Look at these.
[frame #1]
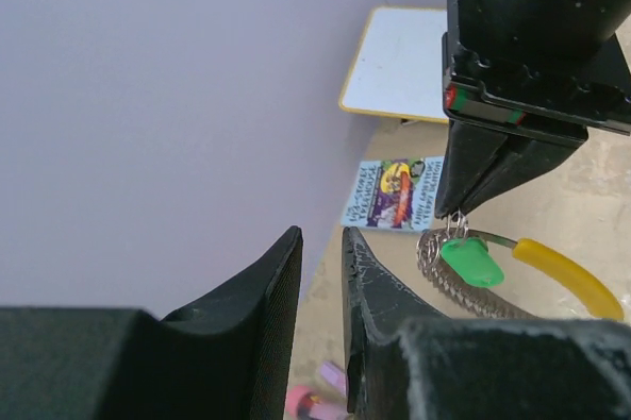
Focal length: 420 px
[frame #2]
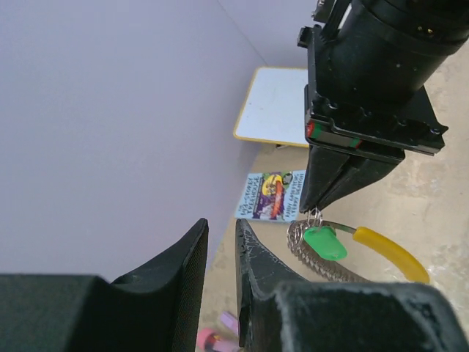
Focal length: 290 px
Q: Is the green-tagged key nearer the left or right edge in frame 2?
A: Right
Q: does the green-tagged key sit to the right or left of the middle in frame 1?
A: Right
